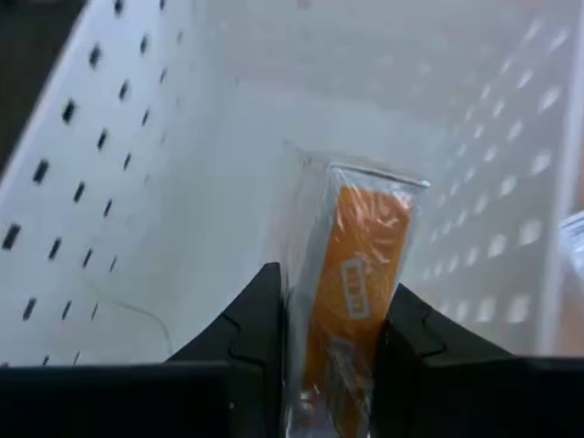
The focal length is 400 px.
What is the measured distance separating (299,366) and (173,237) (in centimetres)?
15.0

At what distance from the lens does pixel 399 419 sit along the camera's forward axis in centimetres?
6.8

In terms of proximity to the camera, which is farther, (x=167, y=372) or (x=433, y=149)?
(x=433, y=149)

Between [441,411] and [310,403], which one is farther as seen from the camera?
[310,403]

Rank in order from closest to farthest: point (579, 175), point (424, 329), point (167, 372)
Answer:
1. point (167, 372)
2. point (424, 329)
3. point (579, 175)

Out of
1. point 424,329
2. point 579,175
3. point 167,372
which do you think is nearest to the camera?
point 167,372

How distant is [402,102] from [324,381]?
0.616ft

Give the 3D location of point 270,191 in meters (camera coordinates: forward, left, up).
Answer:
(0.221, 0.012, 0.015)

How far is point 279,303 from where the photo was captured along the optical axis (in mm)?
80

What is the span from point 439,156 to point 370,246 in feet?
0.56

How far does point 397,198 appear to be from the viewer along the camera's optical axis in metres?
0.07

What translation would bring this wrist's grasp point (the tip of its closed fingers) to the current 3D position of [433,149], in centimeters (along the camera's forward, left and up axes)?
(11.7, -7.2, 5.7)

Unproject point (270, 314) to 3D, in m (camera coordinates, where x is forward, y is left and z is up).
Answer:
(0.074, 0.004, -0.018)

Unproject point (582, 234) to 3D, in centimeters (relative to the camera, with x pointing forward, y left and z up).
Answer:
(19.1, -13.9, -0.7)

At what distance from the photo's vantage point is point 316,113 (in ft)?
0.77

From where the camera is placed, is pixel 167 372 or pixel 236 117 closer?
pixel 167 372

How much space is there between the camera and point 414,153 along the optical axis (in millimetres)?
226

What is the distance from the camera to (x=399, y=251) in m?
0.07

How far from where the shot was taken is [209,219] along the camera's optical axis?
21.8cm

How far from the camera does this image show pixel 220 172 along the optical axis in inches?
8.86

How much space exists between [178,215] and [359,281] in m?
0.16

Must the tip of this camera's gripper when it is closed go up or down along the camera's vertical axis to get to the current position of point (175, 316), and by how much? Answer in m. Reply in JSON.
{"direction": "down", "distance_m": 0.034}

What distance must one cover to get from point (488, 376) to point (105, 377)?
3.9cm

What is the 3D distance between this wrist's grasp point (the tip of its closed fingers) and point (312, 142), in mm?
134

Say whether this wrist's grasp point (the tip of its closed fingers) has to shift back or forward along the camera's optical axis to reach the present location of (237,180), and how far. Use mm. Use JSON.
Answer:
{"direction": "forward", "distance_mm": 114}

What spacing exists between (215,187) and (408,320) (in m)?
0.17

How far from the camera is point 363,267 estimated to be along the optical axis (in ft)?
0.24
